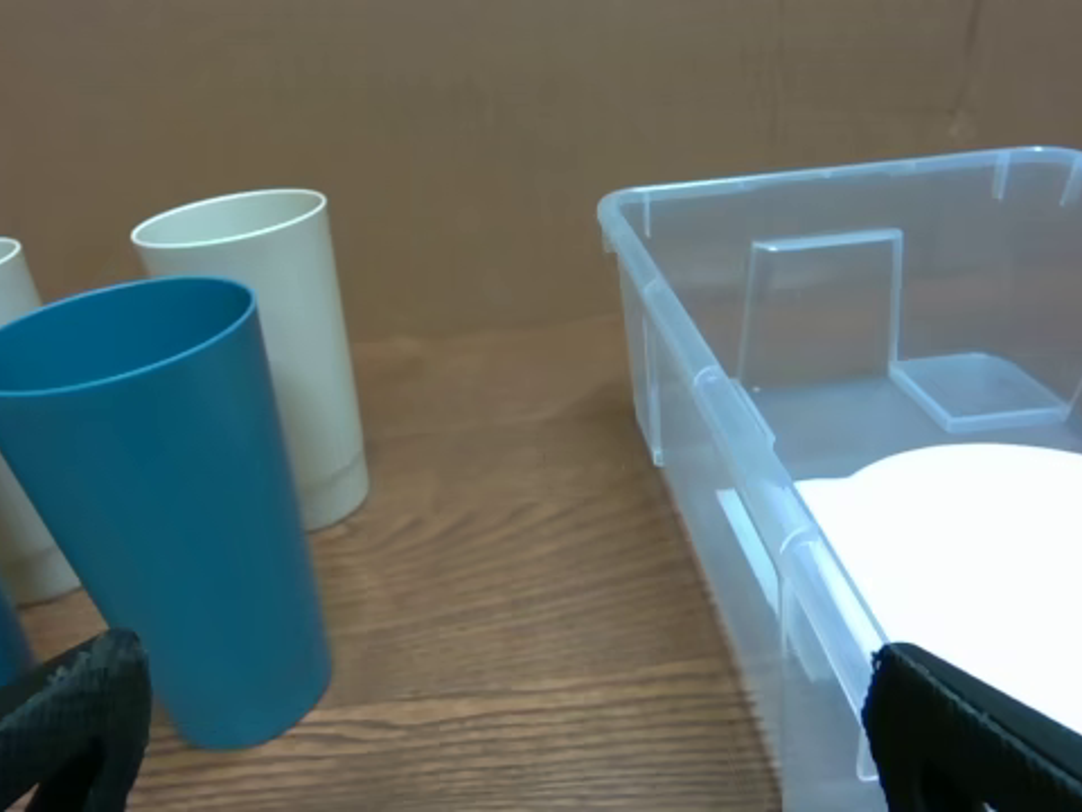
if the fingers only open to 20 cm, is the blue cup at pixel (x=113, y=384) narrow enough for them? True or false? true
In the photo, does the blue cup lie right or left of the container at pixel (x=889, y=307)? left
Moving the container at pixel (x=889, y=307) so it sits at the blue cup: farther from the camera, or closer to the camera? closer
